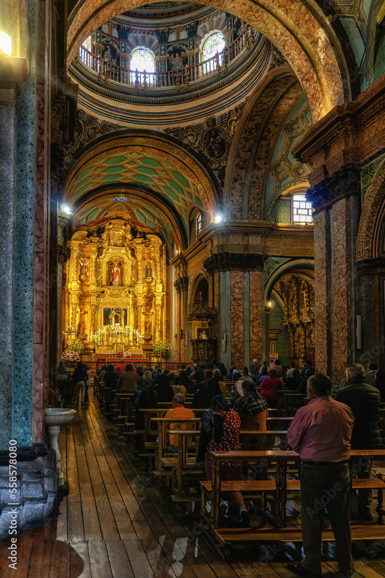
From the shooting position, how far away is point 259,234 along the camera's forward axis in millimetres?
20203

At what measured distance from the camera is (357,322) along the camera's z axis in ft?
32.9

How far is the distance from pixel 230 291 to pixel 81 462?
12954 mm

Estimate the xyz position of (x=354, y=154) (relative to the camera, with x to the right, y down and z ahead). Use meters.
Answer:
(3.29, -2.73, 10.37)

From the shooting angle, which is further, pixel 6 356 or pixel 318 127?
pixel 318 127

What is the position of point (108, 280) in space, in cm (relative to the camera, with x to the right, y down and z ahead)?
(-574, -61, 3494)

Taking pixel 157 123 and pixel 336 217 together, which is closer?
pixel 336 217

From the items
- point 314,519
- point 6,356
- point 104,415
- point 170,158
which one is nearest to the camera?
point 314,519

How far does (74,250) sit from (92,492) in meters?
28.4

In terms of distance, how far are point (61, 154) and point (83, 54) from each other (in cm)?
1110

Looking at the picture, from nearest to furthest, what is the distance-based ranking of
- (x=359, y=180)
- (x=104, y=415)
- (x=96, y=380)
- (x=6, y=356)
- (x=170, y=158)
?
(x=6, y=356) → (x=359, y=180) → (x=104, y=415) → (x=96, y=380) → (x=170, y=158)

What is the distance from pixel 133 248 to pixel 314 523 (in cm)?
3178

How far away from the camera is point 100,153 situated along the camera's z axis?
2200 cm

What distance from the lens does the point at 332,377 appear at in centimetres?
1069

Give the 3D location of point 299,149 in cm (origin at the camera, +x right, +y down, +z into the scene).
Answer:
(257, -334, 1226)

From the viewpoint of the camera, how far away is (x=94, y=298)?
111 ft

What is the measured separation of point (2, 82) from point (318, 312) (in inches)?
326

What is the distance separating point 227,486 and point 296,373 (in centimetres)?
839

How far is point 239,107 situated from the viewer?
1909cm

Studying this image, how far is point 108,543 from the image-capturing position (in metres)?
4.43

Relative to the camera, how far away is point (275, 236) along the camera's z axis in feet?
67.5

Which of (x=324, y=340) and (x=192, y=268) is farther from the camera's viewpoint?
(x=192, y=268)

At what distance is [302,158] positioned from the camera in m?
12.4
